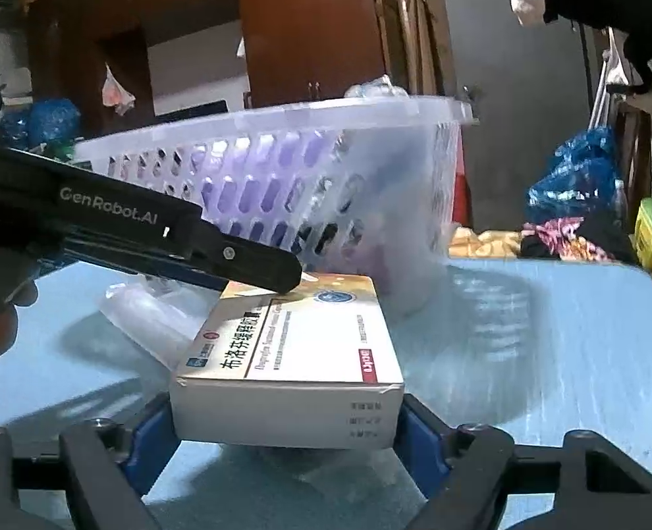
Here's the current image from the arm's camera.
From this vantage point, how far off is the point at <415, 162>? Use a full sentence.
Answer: The point at <415, 162> has a depth from the camera of 10.4 inches.
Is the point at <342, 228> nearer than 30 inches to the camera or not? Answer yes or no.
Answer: Yes.
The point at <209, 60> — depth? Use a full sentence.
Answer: The point at <209, 60> sits 123.4 inches from the camera.
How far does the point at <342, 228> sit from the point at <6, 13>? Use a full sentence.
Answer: Measured in 3D, the distance from the point at <6, 13> to the point at <342, 228> is 173.1 inches.
